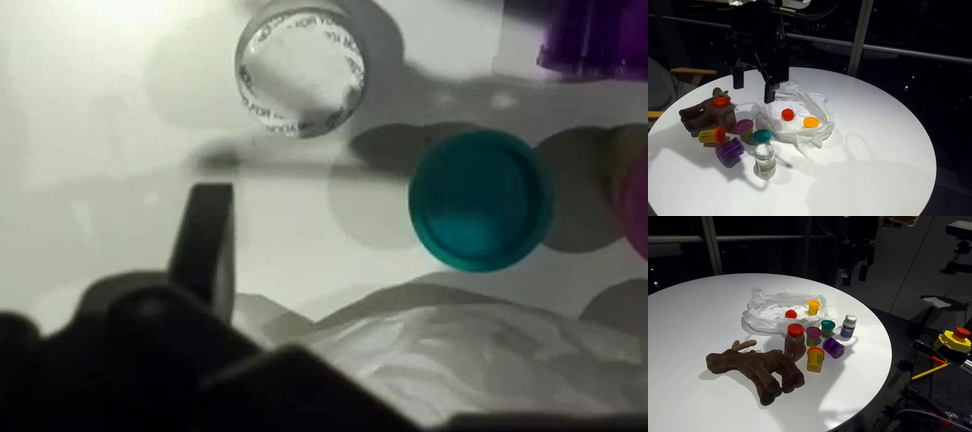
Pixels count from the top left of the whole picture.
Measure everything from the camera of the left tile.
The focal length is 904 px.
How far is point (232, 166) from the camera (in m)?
0.37
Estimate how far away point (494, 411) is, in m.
0.38
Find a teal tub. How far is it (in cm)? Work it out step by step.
Position in the image: (481, 199)
Edge pixels: (459, 133), (496, 270)
Apparent size = sqrt((496 - 459)^2 + (270 - 133)^2) = 142 px
Actual size: about 5.1 cm
Distance from the camera = focal length * actual size / apparent size = 904 * 5.1 / 142 = 32.5 cm
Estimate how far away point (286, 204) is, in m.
0.37
